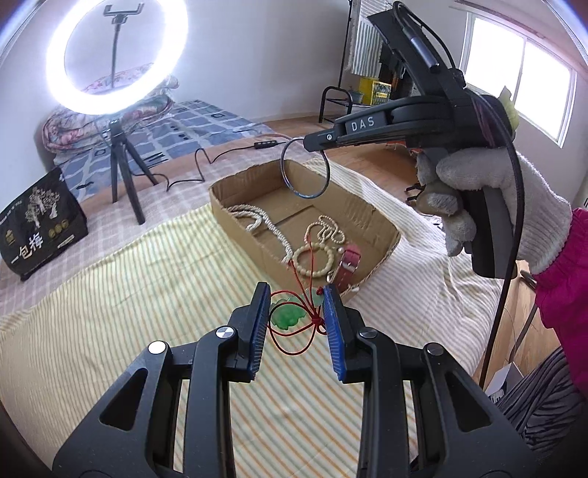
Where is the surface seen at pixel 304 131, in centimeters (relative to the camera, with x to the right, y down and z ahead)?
(8.1, -81.2, 171.3)

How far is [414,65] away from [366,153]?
155.7cm

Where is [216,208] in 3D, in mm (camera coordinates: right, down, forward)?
(-117, -35, 323)

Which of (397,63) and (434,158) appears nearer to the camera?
(434,158)

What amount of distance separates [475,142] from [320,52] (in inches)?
89.00

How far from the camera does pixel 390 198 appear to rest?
1.534ft

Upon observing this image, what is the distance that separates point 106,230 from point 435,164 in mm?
504

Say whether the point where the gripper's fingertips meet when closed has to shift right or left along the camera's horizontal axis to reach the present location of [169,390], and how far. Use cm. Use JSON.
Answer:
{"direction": "left", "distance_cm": 3.9}

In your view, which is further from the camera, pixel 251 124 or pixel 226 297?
pixel 251 124

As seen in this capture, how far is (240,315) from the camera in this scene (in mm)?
88

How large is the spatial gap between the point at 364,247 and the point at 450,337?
19.7cm

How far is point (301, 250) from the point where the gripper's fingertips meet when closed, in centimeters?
19.7

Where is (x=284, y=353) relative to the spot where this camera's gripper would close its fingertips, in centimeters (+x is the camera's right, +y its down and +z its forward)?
(-1.1, 9.9, 9.2)

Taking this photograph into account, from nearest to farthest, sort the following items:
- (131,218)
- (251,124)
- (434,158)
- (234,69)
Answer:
(434,158) → (131,218) → (251,124) → (234,69)

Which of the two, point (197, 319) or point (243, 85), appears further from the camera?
point (243, 85)

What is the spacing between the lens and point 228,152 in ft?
1.866

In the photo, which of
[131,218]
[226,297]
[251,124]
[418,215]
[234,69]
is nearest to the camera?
[226,297]

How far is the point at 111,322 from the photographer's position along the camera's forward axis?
20.8 centimetres

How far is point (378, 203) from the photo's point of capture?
1.474ft

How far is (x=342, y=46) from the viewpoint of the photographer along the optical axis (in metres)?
1.704

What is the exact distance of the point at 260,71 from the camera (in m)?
1.488

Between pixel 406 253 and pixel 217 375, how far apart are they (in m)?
0.364

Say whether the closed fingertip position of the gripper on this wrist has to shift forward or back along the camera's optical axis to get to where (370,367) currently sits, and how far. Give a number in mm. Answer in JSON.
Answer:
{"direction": "back", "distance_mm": 69}

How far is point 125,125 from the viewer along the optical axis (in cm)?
77.1

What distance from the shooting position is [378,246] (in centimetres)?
34.0

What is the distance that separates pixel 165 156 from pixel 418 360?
736mm

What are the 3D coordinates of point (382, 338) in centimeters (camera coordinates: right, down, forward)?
(3.1, 3.8, 7.0)
